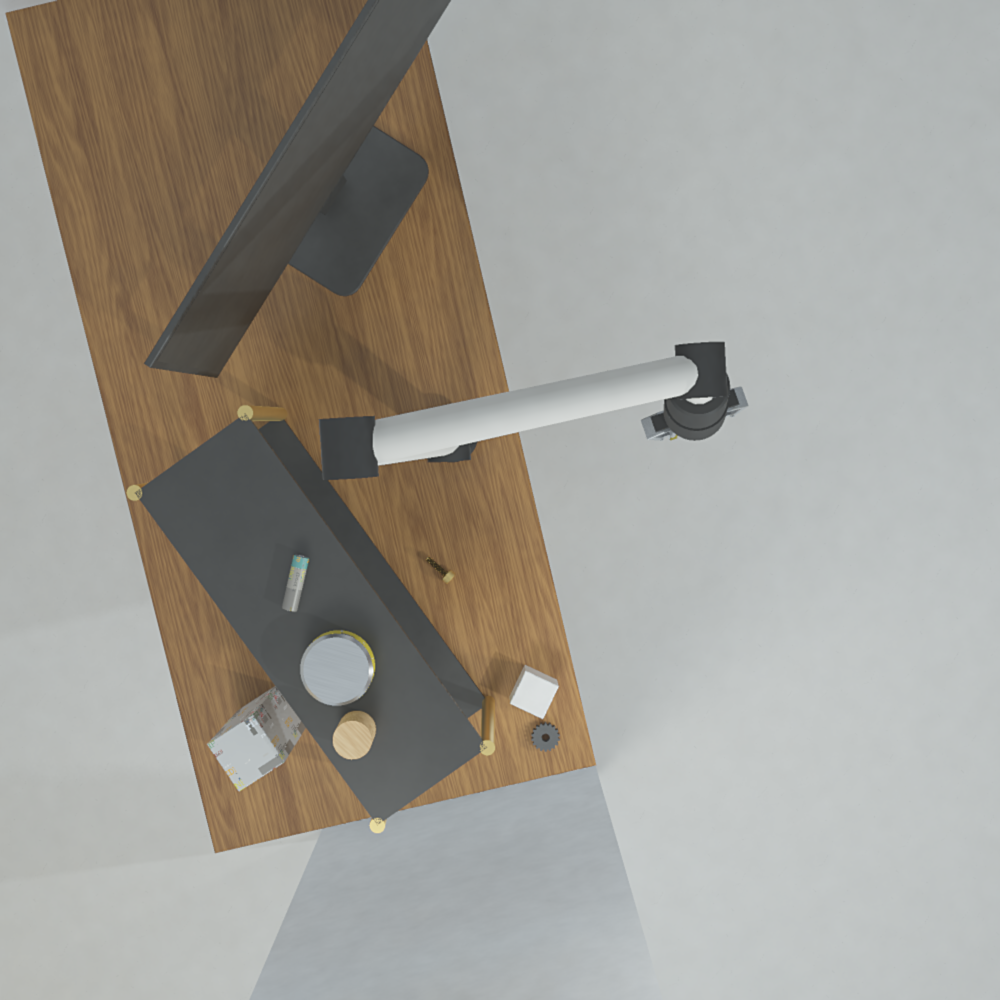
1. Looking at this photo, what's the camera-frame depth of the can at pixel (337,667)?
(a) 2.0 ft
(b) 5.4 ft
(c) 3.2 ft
(b) 5.4 ft
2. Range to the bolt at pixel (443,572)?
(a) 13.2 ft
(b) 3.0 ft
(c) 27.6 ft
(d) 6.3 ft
(d) 6.3 ft
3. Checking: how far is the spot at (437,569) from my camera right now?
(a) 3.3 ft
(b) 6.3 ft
(b) 6.3 ft
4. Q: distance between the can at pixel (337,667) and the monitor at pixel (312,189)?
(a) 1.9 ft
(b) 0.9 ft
(a) 1.9 ft
